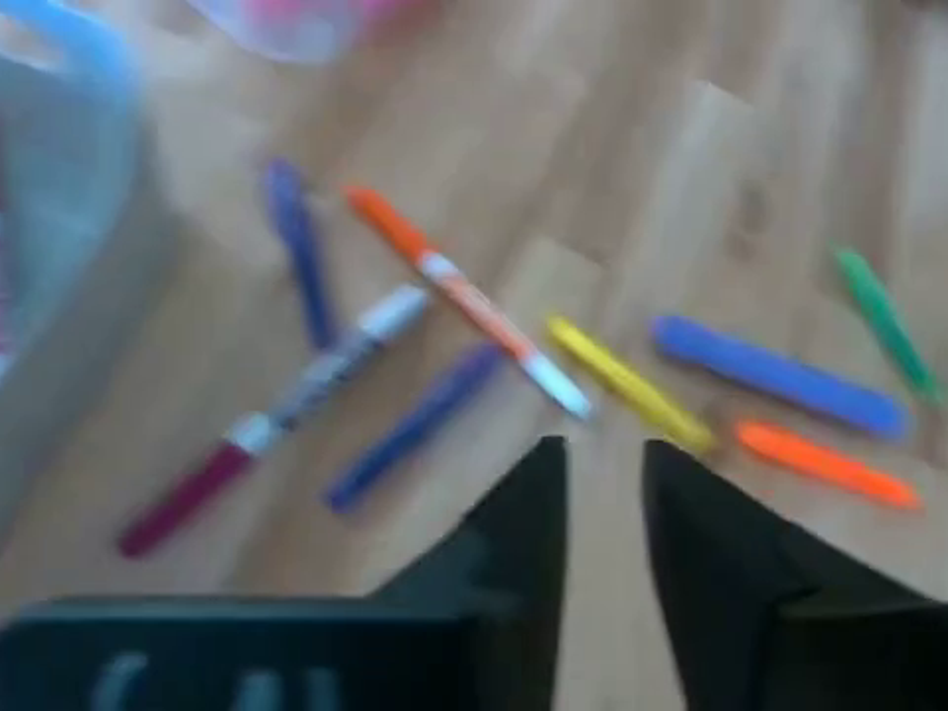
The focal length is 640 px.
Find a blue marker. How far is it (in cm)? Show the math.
Location: (463, 382)
Edges: (331, 507), (497, 346)
Span in pixels = √((497 - 331)² + (507 - 346)²) = 231 px
True span ≈ 8.8 cm
Depth = focal length × true span / span in pixels = 640 × 8.8 / 231 = 24.4 cm
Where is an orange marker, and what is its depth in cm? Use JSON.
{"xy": [779, 445], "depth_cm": 27.5}
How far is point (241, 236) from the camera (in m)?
0.258
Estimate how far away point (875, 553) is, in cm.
27.6
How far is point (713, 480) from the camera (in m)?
0.089
